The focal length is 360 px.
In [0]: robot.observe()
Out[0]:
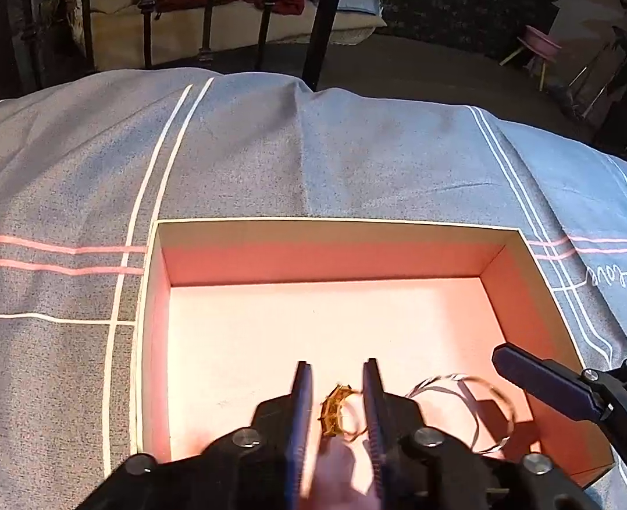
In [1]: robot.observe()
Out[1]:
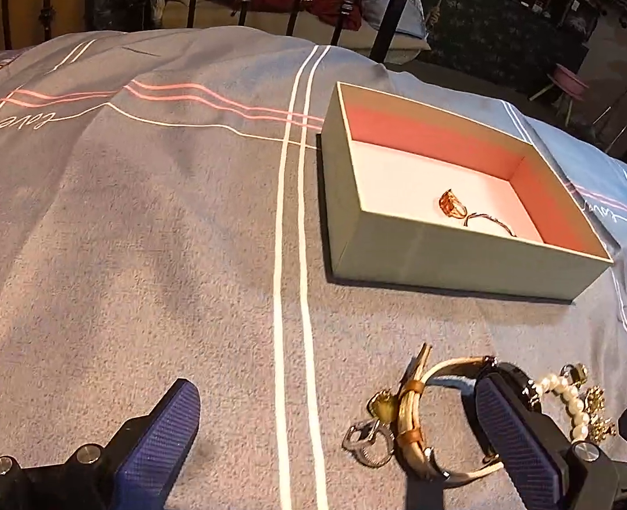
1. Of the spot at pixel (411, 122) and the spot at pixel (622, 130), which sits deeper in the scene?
Farther: the spot at pixel (622, 130)
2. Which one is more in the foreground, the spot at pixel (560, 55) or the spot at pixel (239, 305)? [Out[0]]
Should be the spot at pixel (239, 305).
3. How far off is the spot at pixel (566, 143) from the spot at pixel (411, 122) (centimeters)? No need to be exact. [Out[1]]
Just about 38 cm.
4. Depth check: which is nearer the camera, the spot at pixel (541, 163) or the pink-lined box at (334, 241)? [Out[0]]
The pink-lined box at (334, 241) is closer.
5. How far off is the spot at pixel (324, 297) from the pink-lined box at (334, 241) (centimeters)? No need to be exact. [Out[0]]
They're about 3 cm apart.
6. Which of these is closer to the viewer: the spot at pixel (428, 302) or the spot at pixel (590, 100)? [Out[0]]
The spot at pixel (428, 302) is the nearer one.
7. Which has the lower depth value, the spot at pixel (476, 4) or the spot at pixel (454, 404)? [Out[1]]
The spot at pixel (454, 404) is nearer.
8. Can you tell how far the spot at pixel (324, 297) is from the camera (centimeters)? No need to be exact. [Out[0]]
19 cm or so.
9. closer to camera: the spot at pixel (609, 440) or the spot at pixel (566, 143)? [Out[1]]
Going with the spot at pixel (609, 440).
